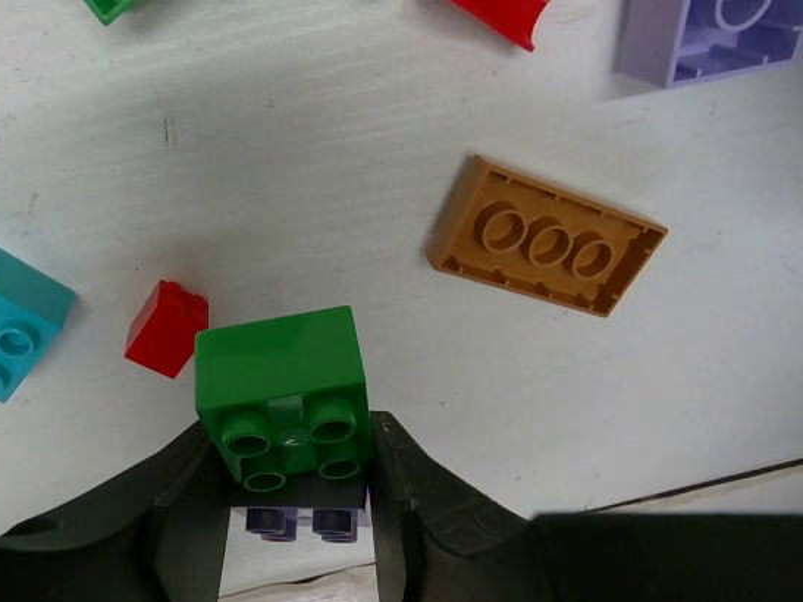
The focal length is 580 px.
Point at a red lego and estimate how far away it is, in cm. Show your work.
Position in the image: (175, 314)
Edges: (147, 366), (187, 292)
Size in pixels = √((187 − 147)² + (366 − 292)²) = 84 px
True size ≈ 2.4 cm
Depth = focal length × true size / size in pixels = 580 × 2.4 / 84 = 16.6 cm
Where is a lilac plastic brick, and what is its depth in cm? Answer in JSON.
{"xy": [677, 43], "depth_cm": 12.7}
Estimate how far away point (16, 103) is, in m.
0.133
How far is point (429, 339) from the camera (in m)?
0.193
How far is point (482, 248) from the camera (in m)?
0.168
